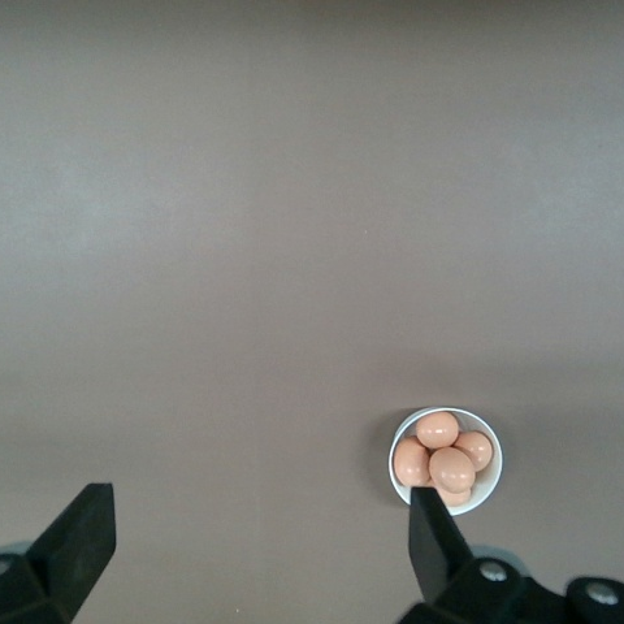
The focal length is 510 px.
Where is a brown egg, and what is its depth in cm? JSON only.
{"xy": [450, 468], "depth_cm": 50.0}
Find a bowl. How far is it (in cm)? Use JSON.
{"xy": [468, 421], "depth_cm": 54.7}
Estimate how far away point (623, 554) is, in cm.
57.3
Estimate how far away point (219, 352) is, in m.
0.561
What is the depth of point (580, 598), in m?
0.095
